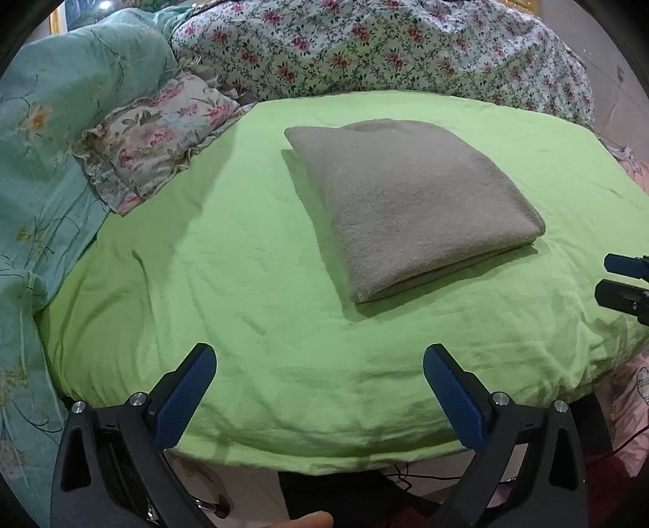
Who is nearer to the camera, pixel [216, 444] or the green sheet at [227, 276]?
pixel [216, 444]
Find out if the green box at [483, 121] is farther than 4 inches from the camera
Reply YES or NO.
no green box in this image
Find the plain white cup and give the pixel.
not in the image
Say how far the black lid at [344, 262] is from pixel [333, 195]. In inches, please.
no black lid visible
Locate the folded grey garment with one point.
[410, 203]
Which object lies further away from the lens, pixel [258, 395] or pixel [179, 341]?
pixel [179, 341]
